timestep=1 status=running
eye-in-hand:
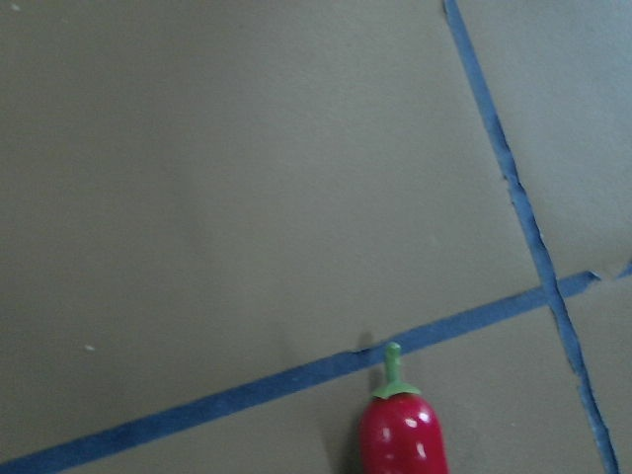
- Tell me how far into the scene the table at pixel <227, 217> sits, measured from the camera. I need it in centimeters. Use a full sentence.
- The camera is separated from the table at pixel <227, 217> by 20.5 cm.
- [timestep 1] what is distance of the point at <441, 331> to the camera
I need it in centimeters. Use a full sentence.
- The distance from the camera to the point at <441, 331> is 21.6 cm.
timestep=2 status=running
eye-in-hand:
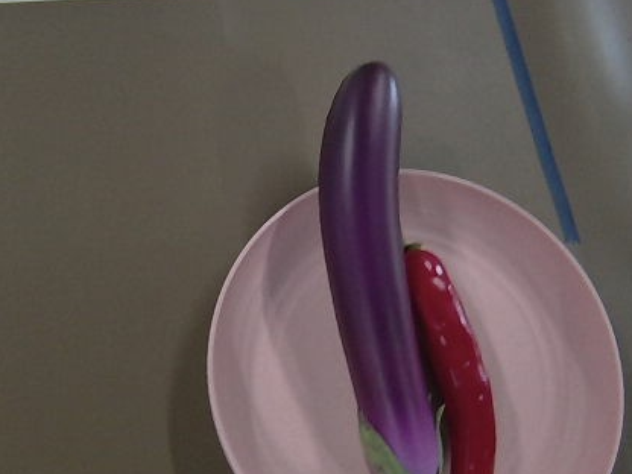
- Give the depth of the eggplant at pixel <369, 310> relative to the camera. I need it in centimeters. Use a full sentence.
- The eggplant at pixel <369, 310> is at a depth of 34.1 cm.
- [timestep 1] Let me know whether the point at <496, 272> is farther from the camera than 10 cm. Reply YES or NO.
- YES
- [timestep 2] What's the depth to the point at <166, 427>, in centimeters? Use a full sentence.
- The point at <166, 427> lies at roughly 35.7 cm from the camera.
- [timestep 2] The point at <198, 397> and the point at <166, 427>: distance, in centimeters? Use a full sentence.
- The real-world distance between the point at <198, 397> and the point at <166, 427> is approximately 2.2 cm.
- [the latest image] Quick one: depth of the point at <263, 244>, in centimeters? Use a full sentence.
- Looking through the camera, the point at <263, 244> is about 37.5 cm away.
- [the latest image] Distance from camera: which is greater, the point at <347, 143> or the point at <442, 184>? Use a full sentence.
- Seen from the camera, of the point at <347, 143> and the point at <442, 184> the further one is the point at <442, 184>.
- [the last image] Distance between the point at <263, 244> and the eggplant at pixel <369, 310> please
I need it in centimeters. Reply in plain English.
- Straight-line distance, the point at <263, 244> to the eggplant at pixel <369, 310>: 7.1 cm.
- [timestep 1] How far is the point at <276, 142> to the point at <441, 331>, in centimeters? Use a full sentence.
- From the point at <276, 142> to the point at <441, 331> it is 11.8 cm.
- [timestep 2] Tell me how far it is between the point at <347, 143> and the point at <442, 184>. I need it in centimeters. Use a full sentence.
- As the crow flies, the point at <347, 143> to the point at <442, 184> is 9.0 cm.
